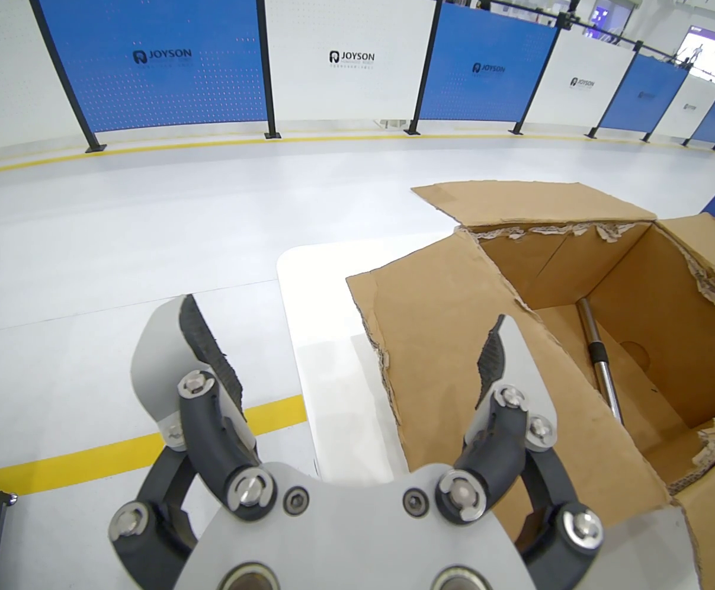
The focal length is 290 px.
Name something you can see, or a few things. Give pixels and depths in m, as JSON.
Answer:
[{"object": "metal rod", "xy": [600, 365], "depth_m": 0.353}]

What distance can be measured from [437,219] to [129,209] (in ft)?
6.122

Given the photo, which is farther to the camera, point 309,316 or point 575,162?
point 575,162

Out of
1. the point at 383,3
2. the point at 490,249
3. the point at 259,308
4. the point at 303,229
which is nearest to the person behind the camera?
the point at 490,249

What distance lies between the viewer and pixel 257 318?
1177 mm

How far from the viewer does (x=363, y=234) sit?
164.2 centimetres

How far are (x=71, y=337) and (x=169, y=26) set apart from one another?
2.166 m

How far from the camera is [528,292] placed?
385 millimetres

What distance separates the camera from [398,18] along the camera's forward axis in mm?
2278

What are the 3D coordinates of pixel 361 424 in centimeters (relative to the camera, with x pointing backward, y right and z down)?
(-27.8, 0.4, 12.9)

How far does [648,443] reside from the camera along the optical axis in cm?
29.6

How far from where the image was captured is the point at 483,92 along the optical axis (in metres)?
2.992

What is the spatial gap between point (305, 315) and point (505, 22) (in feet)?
12.232

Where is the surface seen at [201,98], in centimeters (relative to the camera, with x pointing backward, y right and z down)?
(-217.0, -122.7, -155.4)

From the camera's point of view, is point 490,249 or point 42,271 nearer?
point 490,249

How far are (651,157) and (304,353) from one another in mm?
5959

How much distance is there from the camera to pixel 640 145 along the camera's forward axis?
4274 mm

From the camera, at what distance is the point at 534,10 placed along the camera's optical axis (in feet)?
8.444
